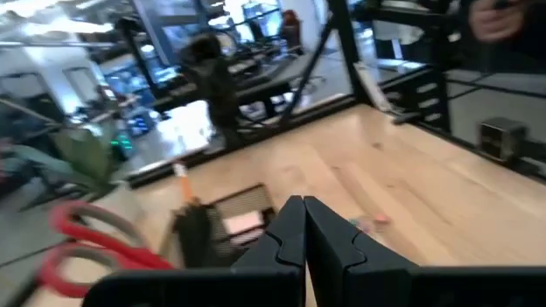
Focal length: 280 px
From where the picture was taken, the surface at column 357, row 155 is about 0.516m away.
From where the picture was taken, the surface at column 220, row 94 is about 0.710m away.
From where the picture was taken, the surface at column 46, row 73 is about 3.689m away.
